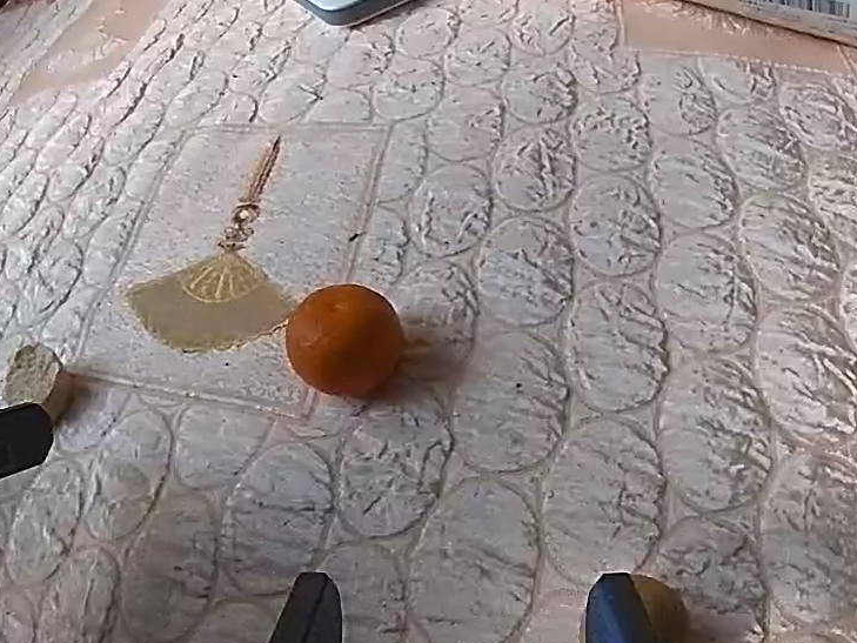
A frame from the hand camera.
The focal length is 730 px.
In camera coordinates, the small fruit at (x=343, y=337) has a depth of 0.192 m.
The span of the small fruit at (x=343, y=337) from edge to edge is 0.033 m.
